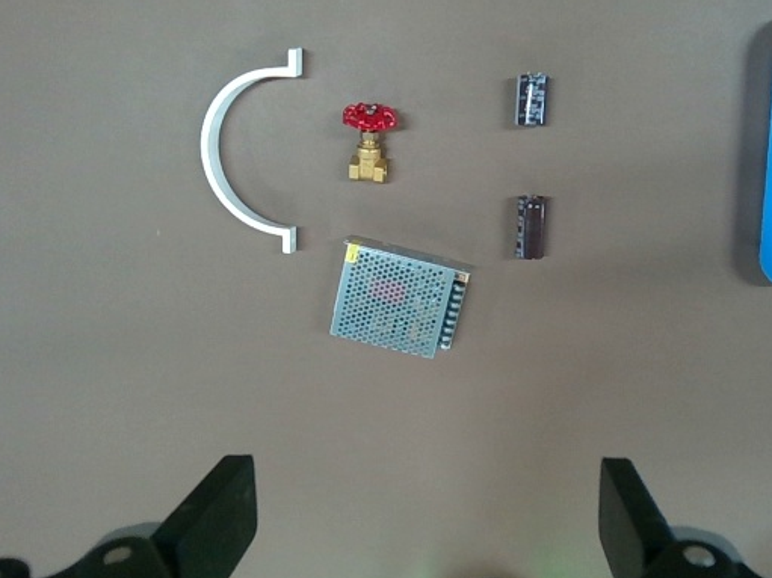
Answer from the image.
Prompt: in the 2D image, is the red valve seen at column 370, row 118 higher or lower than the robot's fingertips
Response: Higher.

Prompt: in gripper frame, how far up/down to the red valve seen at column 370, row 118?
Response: 16.8 centimeters up.

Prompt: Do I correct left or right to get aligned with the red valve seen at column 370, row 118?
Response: left

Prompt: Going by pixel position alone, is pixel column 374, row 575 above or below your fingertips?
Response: Below.

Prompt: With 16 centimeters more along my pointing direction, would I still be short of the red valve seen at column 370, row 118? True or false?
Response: True.

